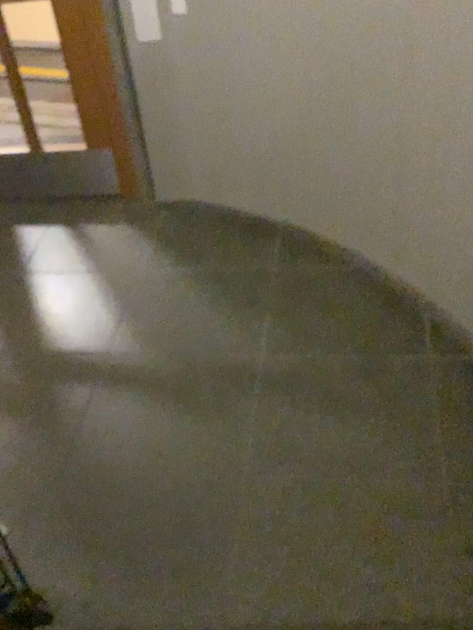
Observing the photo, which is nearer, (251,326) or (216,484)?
(216,484)

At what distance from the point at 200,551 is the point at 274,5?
236 centimetres

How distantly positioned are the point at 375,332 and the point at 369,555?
1.15 metres

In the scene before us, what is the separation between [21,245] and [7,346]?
93cm

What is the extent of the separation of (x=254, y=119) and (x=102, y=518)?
2143 mm

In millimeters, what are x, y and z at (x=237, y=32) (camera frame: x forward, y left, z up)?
(3513, -3, 1350)

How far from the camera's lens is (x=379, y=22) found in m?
2.91

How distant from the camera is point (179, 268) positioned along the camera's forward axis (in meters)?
3.86

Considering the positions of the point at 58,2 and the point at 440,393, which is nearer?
the point at 440,393

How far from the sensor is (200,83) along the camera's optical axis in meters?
3.82

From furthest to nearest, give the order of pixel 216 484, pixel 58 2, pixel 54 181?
pixel 54 181 > pixel 58 2 > pixel 216 484

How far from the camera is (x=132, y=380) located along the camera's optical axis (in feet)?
10.5

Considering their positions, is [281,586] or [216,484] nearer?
[281,586]

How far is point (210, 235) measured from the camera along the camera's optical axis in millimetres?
4078

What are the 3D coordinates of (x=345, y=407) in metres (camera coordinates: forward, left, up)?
(2.96, -0.44, -0.37)

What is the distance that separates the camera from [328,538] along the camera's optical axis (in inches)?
98.3

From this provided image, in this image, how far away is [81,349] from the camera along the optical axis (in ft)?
11.2

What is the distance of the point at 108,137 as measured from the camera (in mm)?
4292

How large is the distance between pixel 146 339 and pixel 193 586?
1.32m

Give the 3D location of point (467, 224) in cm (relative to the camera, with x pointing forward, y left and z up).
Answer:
(289, -90, 35)

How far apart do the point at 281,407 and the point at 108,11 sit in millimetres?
2231

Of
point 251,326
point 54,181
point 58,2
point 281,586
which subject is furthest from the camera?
point 54,181

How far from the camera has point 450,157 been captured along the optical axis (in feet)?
9.38
